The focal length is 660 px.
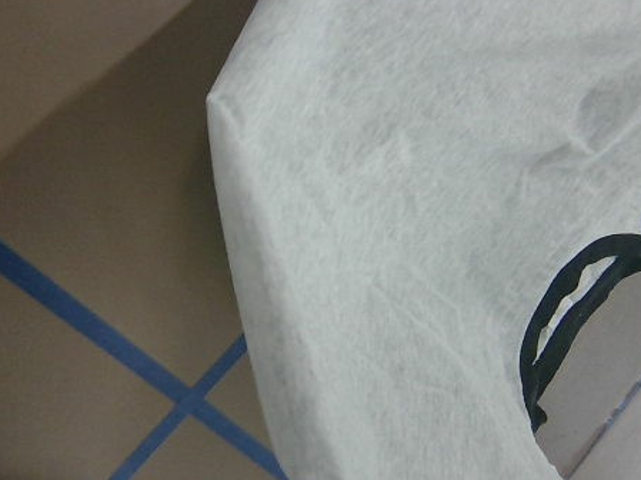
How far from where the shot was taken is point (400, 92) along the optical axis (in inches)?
13.02

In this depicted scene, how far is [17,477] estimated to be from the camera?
0.961 ft

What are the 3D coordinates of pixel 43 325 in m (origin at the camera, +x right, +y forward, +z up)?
(-0.116, 0.275, -0.036)

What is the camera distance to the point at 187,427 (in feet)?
1.10

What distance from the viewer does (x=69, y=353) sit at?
0.29m

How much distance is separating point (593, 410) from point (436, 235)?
1.011 ft

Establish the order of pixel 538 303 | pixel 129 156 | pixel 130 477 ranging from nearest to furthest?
pixel 129 156 → pixel 130 477 → pixel 538 303

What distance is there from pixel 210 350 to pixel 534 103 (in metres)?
0.23

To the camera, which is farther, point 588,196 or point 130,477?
point 588,196

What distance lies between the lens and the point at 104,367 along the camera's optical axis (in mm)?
299

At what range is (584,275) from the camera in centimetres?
50.1

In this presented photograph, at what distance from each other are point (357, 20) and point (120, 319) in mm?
174

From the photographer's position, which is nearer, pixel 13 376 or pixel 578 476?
pixel 13 376

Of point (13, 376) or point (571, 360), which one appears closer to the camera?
point (13, 376)

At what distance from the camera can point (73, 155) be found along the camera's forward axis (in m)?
0.26

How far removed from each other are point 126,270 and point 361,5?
0.529 feet

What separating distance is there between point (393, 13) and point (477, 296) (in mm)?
197

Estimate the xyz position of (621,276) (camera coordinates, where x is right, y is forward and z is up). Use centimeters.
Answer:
(23.8, 53.6, -2.9)

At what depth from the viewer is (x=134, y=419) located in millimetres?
318

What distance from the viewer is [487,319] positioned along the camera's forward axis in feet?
1.46

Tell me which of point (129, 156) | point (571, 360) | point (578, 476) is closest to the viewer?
point (129, 156)

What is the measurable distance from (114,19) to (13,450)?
7.45 inches

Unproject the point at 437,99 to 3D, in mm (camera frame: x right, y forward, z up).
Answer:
(61, 345, 73)
